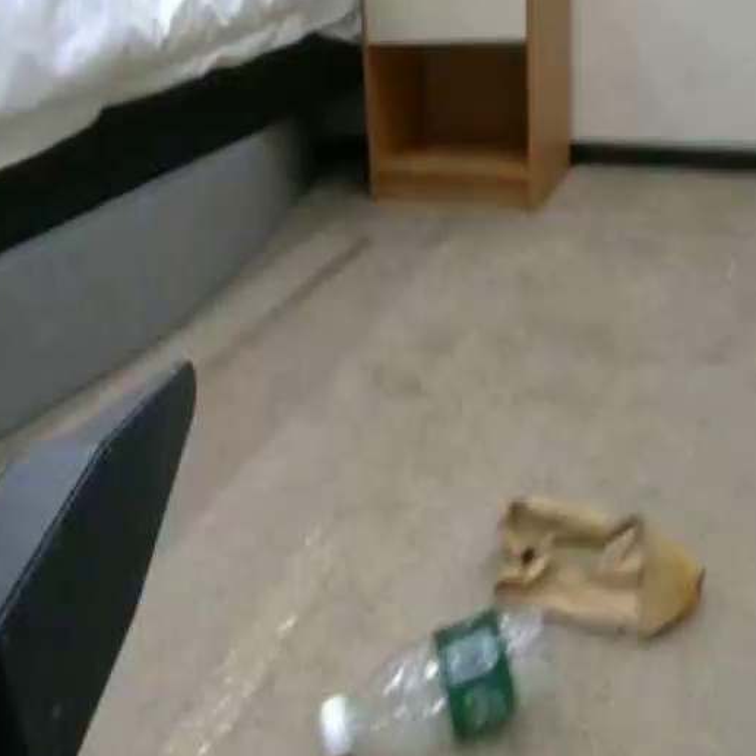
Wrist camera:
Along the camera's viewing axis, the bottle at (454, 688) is 52.6 cm out.
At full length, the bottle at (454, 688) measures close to 17.5 cm.
